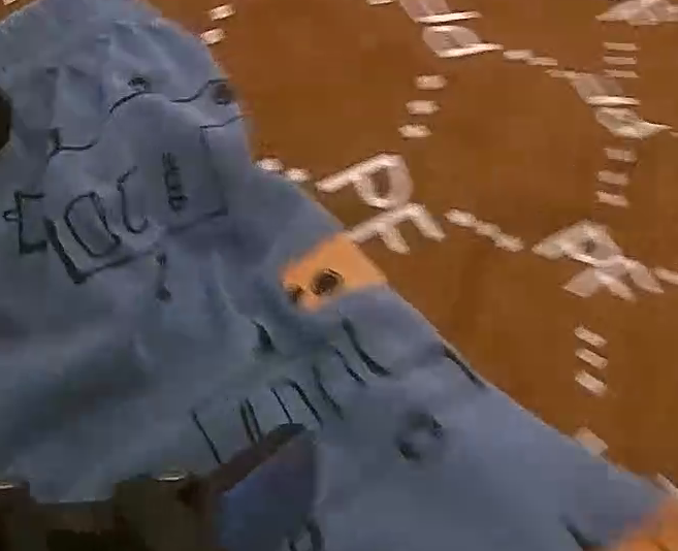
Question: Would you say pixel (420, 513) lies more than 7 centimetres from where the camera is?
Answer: yes

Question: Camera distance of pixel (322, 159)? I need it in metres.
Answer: 0.237 metres

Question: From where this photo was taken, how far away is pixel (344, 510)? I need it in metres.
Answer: 0.175 metres

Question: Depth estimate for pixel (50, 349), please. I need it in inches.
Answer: 7.4 inches

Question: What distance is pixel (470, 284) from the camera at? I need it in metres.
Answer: 0.229 metres

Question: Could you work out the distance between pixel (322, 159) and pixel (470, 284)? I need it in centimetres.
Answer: 5.9 centimetres

